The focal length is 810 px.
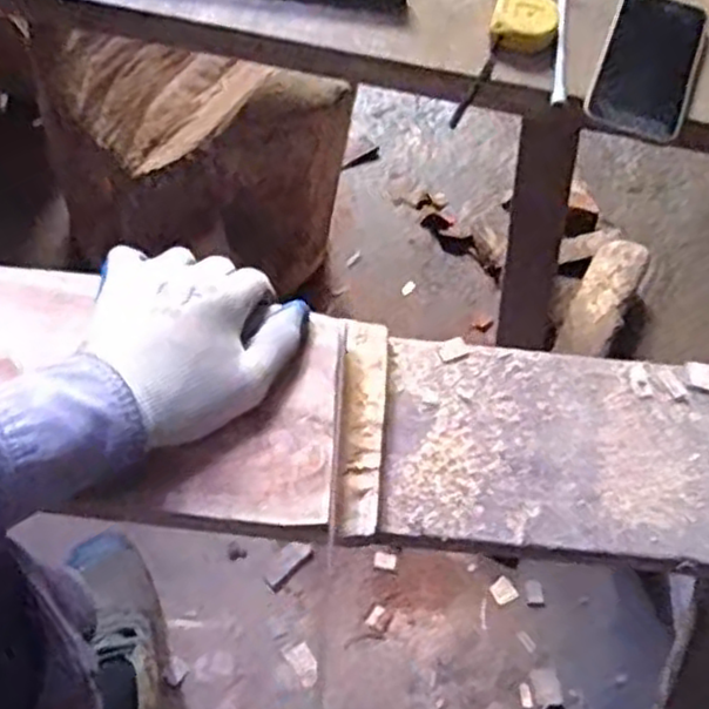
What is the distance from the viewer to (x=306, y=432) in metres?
0.457

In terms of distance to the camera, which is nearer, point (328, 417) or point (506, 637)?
point (328, 417)

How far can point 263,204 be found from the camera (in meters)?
0.903

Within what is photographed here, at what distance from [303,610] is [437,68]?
584 mm

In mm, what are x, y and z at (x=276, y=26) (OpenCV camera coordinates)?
(-65, -275, 677)

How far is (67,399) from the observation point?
0.385 metres

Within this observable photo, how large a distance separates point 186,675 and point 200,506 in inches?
19.72

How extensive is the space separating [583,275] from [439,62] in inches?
21.08

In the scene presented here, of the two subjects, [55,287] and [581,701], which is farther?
[581,701]

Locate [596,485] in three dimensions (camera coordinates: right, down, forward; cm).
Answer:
(14.5, 7.8, 48.9)

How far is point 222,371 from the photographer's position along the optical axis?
1.422ft

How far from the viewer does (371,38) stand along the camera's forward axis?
67.9 centimetres

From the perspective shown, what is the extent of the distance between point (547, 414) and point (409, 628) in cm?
47.6

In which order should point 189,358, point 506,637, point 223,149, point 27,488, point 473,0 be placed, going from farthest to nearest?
point 506,637, point 223,149, point 473,0, point 189,358, point 27,488

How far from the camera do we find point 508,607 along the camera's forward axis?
0.921 meters

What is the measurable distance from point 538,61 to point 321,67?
18.2cm

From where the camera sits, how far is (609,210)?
1233mm

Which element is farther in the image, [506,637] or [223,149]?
[506,637]

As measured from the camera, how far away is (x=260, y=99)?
2.572ft

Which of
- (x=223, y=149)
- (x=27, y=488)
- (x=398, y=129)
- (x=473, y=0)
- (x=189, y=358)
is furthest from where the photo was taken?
(x=398, y=129)

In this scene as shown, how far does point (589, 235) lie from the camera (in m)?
1.176

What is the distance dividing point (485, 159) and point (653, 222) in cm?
27.2

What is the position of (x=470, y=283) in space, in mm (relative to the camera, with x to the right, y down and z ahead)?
(163, -100, 1150)
